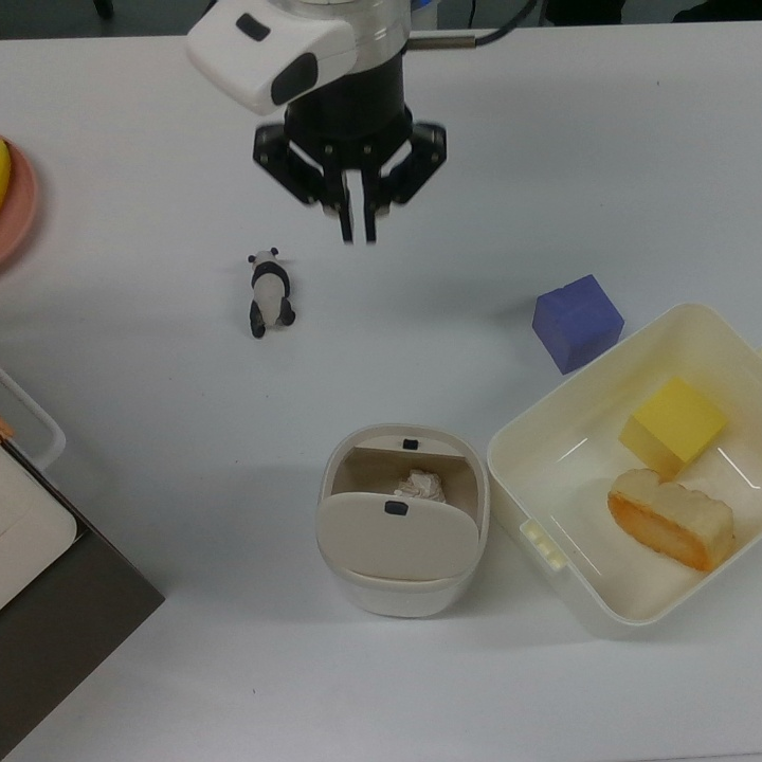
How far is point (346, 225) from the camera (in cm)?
69.5
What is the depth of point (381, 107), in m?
0.577
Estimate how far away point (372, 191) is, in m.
0.661
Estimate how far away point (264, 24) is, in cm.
50.7
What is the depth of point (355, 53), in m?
0.522
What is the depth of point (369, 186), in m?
0.650
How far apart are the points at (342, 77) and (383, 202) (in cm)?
13.0
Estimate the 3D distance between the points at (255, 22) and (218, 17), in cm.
2.4
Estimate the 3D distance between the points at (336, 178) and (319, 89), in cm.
9.5
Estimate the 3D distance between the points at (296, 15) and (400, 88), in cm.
9.9
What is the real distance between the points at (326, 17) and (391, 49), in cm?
4.8
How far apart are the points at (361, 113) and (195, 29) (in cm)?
10.6
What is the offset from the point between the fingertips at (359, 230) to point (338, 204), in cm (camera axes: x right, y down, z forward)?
-1.1, -1.1, -4.2
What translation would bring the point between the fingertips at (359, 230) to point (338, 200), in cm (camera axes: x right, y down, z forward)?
-1.1, -1.4, -4.6
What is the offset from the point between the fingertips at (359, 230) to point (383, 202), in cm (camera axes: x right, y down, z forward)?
2.1, -1.3, -4.4
